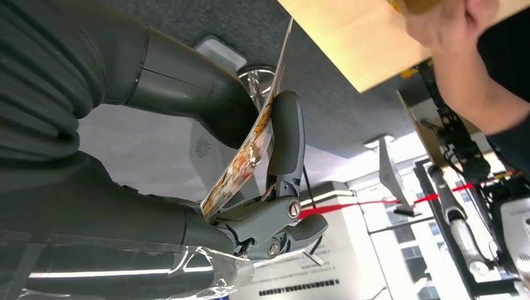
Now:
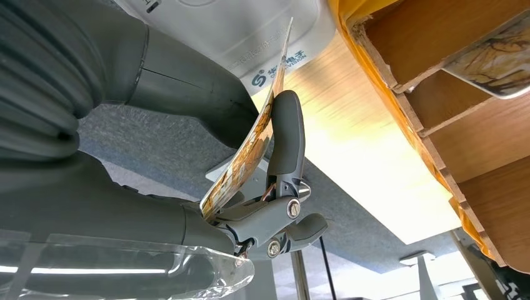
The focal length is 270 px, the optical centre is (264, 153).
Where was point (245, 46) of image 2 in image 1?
out of view
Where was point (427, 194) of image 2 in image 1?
[375, 25]
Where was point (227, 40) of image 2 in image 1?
out of view
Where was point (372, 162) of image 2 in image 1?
out of view
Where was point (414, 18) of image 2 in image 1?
out of view
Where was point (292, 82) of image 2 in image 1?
out of view
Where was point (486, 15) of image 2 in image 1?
out of view
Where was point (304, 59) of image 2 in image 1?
out of view
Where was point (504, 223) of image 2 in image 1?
out of view
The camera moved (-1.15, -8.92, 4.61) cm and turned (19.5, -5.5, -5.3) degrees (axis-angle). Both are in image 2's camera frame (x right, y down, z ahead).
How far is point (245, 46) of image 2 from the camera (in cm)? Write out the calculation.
In image 1: out of view, so can't triangulate
Depth by eye ≈ 15.4 cm
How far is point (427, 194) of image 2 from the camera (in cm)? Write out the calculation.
In image 1: (375, 25)
Lens distortion: small
Corrected for the turn = (375, 25) rotated by (-19.5, 5.5, 5.3) degrees = (402, 133)
Parallax in y = 133 - 194 = -61 px
Pixels from centre = 133 - 153 = -20 px
Depth = (focal length * move down - pixels from centre * move ahead) / parallax = (270 * (-8.92) - (-20) * 4.61) / (-61) = (-2408.4 - (-92.2)) / (-61) = -2316.2 / (-61) = 38.0 cm
